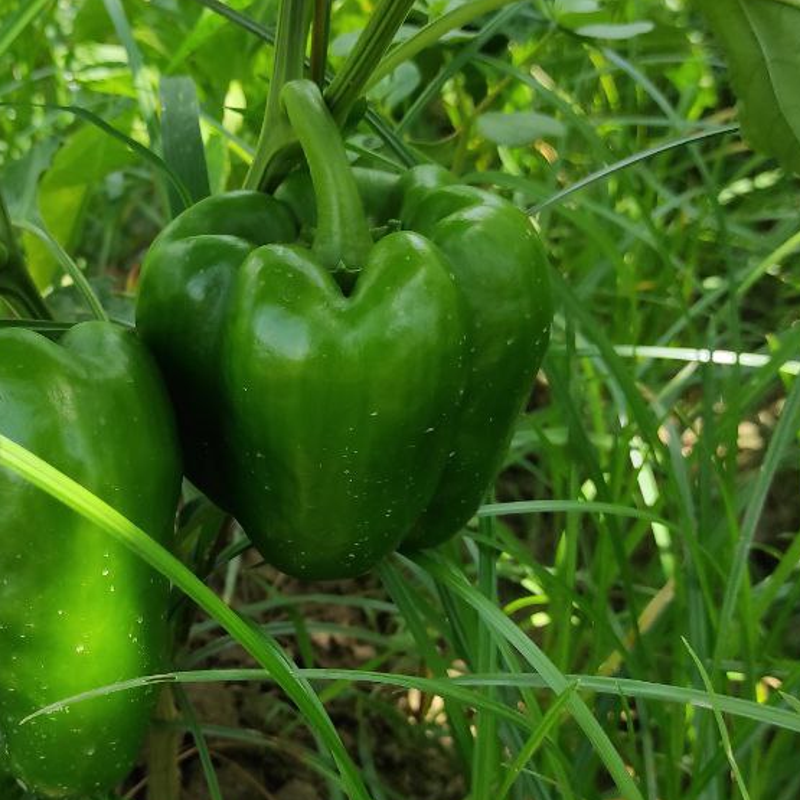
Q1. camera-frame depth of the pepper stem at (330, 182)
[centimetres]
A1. Depth: 38.2cm.

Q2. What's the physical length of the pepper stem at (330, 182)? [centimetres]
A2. I'd put the pepper stem at (330, 182) at 4.3cm.

